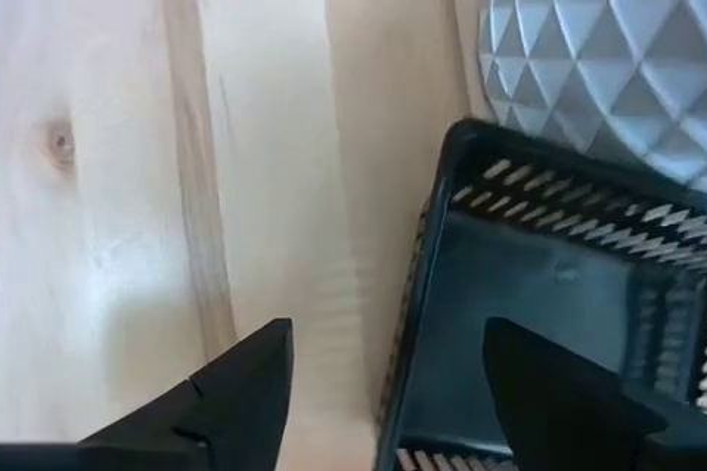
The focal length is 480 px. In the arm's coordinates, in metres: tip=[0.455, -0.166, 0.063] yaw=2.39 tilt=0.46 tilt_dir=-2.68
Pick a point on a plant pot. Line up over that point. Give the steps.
Plant pot: pixel (654, 89)
Spot straight below the gripper: (352, 329)
Offset right in the image ≈ 0.062 m
Offset up in the image ≈ 0.062 m
Image right, in the arm's axes = (cos(yaw), sin(yaw)) = (cos(2.39), sin(2.39)) = (-0.731, 0.683)
Image up, in the arm's axes = (-sin(yaw), cos(yaw)) = (-0.683, -0.731)
Move = offset right × image right + offset up × image up = 0.062 × (-0.731, 0.683) + 0.062 × (-0.683, -0.731) = (-0.088, -0.003) m
New position = tip + move = (0.455, -0.166) + (-0.088, -0.003) = (0.367, -0.169) m
Distance to move = √((-0.088)² + (-0.003)²) = 0.088 m
Lined up before the move (within 0.02 m)? 0.088 ≥ 0.02, so no
